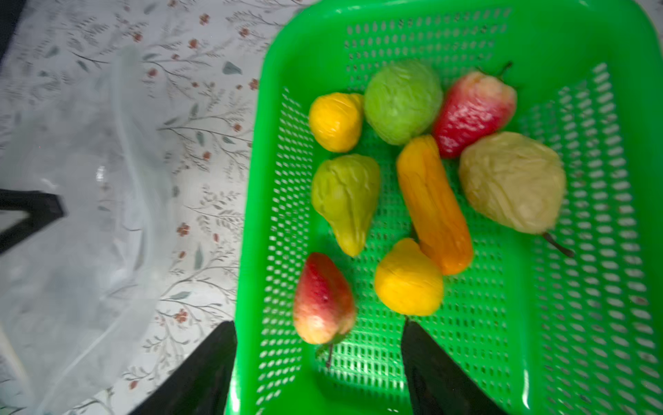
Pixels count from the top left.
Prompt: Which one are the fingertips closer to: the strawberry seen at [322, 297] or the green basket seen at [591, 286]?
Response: the strawberry

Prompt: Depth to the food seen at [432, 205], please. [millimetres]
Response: 201 mm

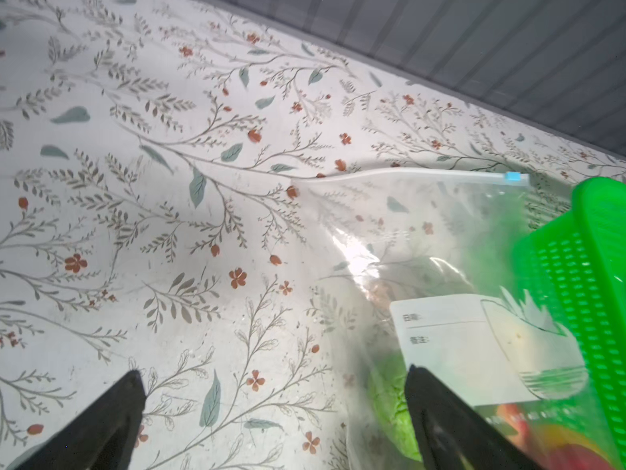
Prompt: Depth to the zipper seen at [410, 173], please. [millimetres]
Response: 346 mm

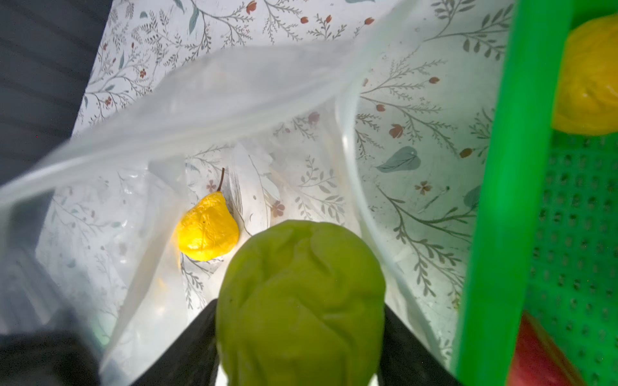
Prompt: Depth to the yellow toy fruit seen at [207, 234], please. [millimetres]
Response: 201 mm

